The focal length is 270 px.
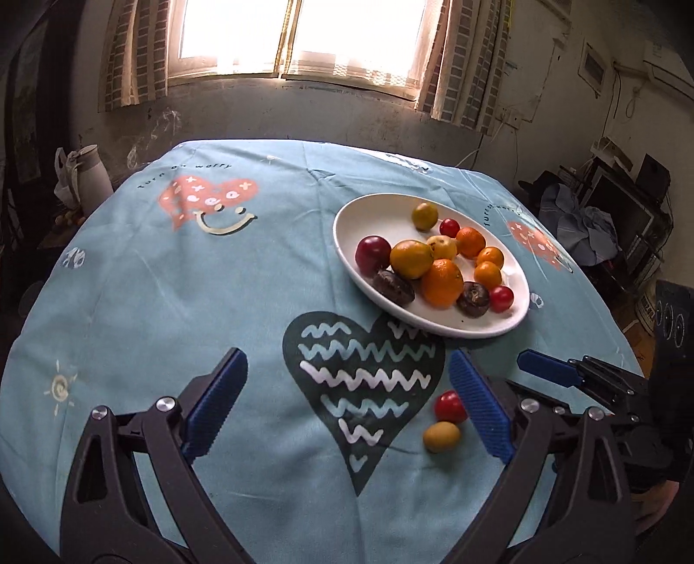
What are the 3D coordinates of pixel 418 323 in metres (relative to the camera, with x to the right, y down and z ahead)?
(0.059, 0.040, 0.212)

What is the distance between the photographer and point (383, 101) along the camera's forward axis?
89.6 centimetres

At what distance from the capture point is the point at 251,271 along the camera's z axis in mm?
254

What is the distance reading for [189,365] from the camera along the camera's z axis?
171 millimetres

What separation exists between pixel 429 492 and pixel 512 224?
18.77 inches

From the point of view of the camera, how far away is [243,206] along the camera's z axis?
32.0 cm

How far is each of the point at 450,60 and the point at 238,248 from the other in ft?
2.935

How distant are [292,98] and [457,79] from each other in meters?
0.614

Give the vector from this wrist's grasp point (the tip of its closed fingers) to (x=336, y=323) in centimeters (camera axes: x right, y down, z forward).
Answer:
(-0.9, 0.8, 10.3)

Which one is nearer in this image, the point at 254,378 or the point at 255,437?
the point at 255,437

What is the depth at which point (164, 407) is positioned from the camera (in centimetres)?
6.3

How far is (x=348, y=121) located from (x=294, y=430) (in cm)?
107.0

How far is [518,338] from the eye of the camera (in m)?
0.248

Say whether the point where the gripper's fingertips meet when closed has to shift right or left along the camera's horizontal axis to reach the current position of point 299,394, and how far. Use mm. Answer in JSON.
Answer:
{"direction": "left", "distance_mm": 34}

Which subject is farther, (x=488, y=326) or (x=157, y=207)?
(x=157, y=207)

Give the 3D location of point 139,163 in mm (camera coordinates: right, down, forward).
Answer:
(-778, -416, 703)

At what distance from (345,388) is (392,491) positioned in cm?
8.9

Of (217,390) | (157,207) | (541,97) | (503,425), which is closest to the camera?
(503,425)

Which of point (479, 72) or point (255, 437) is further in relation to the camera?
point (479, 72)

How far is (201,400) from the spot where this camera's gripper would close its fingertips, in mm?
76

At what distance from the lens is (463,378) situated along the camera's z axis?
0.325 feet

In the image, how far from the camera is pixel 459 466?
154mm

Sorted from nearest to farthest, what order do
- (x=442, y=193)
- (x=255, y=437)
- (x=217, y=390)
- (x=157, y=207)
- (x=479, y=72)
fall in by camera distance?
1. (x=217, y=390)
2. (x=255, y=437)
3. (x=157, y=207)
4. (x=442, y=193)
5. (x=479, y=72)

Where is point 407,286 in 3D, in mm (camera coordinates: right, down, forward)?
(56, 11, 240)

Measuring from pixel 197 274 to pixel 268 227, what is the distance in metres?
0.107

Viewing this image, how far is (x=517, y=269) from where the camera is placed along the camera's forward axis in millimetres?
308

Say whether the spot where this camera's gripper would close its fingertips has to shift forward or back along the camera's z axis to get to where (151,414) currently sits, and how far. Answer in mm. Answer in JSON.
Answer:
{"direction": "back", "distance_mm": 73}
